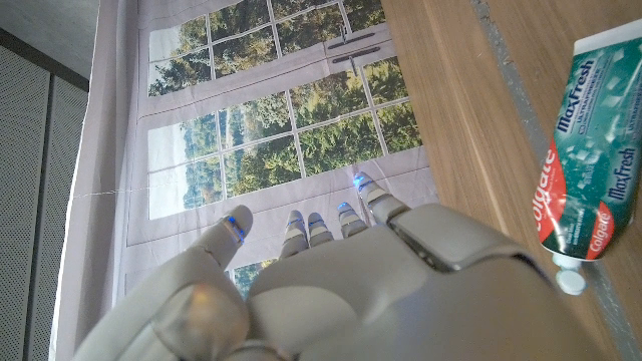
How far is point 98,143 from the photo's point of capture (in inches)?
23.60

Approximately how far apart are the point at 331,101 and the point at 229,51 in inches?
13.57

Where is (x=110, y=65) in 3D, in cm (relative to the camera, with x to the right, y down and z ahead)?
(-61.2, -32.9, 67.0)

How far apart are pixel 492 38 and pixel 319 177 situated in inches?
14.05

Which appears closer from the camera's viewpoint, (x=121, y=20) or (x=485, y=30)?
(x=485, y=30)

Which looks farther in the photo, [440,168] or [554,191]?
[440,168]

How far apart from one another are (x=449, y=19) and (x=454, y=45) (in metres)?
0.04

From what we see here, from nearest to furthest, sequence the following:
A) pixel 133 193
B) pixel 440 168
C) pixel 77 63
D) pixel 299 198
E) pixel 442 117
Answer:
pixel 442 117
pixel 440 168
pixel 299 198
pixel 133 193
pixel 77 63

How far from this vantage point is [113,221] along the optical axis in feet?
1.83

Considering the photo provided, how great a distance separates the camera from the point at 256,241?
504mm

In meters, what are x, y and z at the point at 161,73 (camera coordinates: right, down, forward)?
(-0.460, -0.306, 0.667)

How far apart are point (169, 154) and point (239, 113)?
20.9 centimetres

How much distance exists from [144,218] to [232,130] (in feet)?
0.95

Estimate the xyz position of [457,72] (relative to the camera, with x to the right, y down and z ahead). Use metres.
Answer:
(0.215, -0.157, 0.341)

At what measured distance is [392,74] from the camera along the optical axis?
1.843 feet

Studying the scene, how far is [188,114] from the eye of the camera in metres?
0.62

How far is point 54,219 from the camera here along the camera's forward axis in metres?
0.97

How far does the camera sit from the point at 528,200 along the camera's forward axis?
25.9cm

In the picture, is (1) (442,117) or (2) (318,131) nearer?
(1) (442,117)

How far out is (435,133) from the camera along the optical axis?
444 mm

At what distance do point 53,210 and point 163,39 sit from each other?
888 mm

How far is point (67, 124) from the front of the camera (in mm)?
1158

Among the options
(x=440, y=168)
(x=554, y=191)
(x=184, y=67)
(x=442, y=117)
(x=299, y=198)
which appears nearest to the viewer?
(x=554, y=191)
